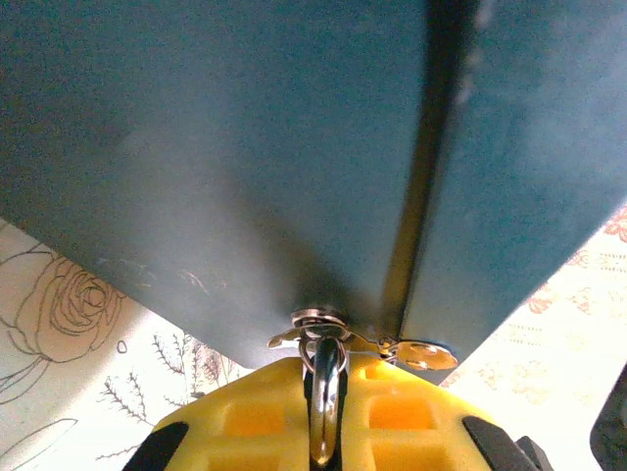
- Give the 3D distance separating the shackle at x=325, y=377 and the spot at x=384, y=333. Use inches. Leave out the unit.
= 0.7
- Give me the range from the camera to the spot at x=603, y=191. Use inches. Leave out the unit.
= 1.7
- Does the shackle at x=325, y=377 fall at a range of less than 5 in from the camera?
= Yes.
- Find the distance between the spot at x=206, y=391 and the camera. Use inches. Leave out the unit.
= 5.8
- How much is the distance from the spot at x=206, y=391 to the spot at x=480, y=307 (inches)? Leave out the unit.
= 4.6
